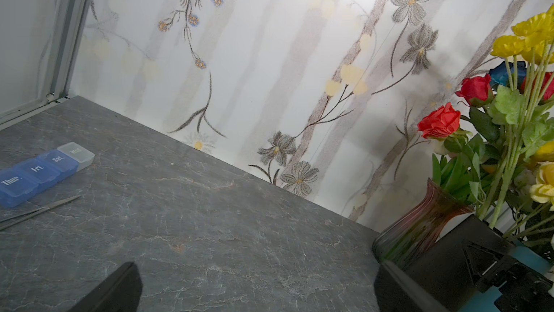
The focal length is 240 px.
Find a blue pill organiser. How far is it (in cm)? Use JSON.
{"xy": [15, 184], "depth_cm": 26.2}
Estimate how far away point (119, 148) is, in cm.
43.1
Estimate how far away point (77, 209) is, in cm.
29.6
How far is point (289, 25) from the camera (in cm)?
52.4
